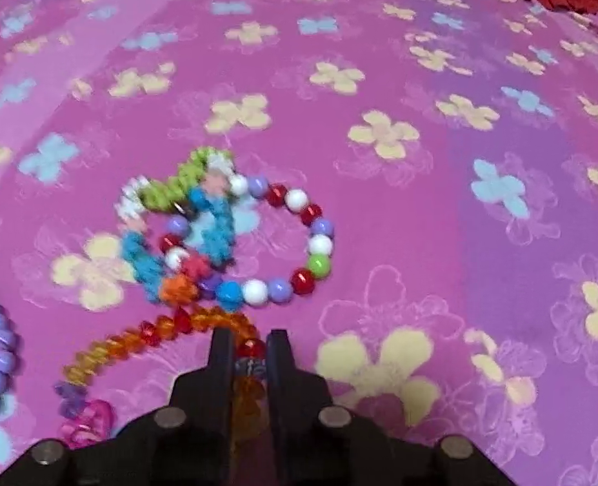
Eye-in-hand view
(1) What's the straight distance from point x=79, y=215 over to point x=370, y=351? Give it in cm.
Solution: 14.3cm
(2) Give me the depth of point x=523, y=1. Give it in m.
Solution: 0.455m
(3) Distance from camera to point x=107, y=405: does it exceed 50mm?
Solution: yes
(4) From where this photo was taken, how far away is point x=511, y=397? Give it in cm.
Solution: 12.6cm
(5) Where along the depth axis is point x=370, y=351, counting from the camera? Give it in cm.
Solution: 13.7cm
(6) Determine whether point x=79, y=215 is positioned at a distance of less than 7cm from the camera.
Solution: no
